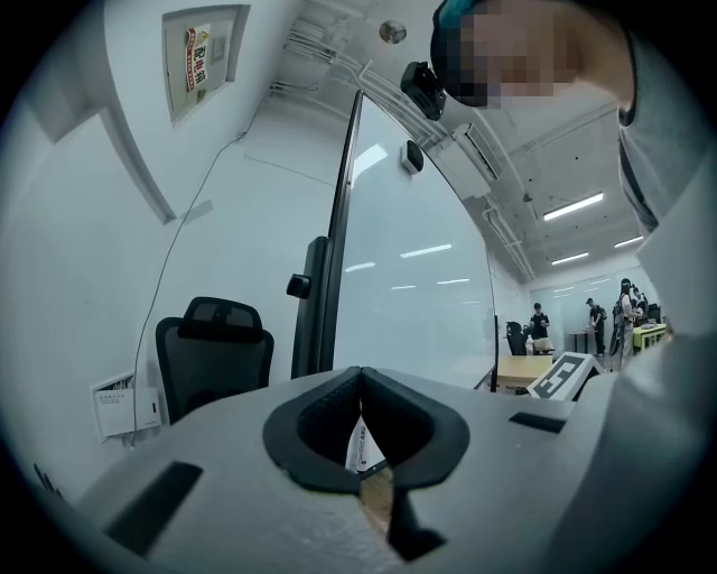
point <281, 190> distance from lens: 1.022 meters
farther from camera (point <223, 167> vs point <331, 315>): Point <223, 167>
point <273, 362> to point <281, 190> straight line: 1.091 meters
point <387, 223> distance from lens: 0.280 meters
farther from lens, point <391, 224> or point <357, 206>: Point <391, 224>
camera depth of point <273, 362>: 0.818 meters
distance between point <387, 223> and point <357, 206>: 0.065 meters
